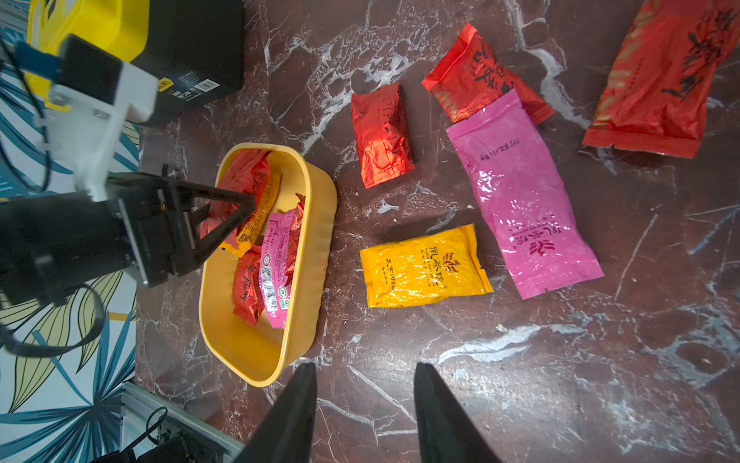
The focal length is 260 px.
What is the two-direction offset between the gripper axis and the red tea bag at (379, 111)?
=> 0.5 inches to the right, 2.7 inches up.
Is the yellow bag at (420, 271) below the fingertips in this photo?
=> No.
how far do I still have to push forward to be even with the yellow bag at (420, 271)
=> 4.9 inches.
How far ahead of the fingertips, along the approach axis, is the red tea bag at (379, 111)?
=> 8.5 inches.
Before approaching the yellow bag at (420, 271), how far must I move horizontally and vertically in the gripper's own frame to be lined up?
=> 1.9 inches to the right, 1.7 inches down.
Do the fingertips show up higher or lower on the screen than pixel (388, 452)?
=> Higher.
